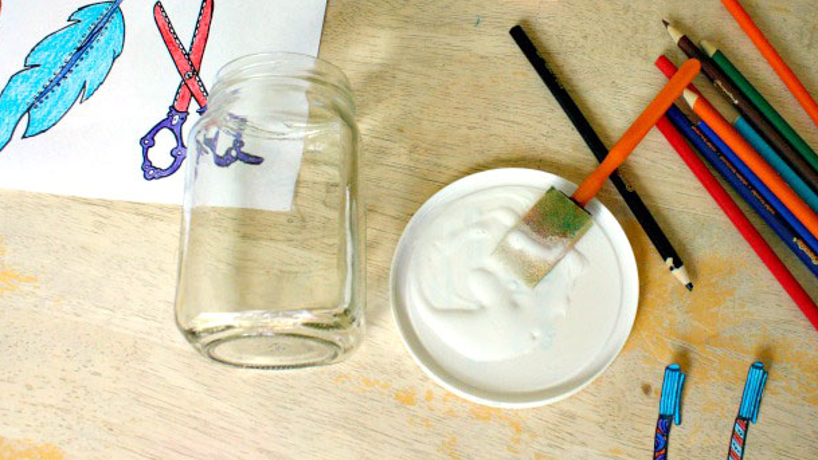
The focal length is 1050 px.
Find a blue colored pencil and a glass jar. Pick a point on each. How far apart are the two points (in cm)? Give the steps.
Blue colored pencil: at (779, 227), depth: about 51.7 cm
Glass jar: at (274, 219), depth: about 51.2 cm
Offset in the image plane: about 24.8 cm
Depth offset = 51.7 - 51.2 = 0.5 cm
Total distance = sqrt(offset in the image plane^2 + depth offset^2) = sqrt(24.8^2 + 0.5^2) = 24.8 cm
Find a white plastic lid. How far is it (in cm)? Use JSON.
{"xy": [572, 333], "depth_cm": 49.9}
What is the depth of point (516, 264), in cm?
50.6
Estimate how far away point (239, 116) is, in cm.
52.4
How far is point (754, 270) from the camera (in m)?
0.517
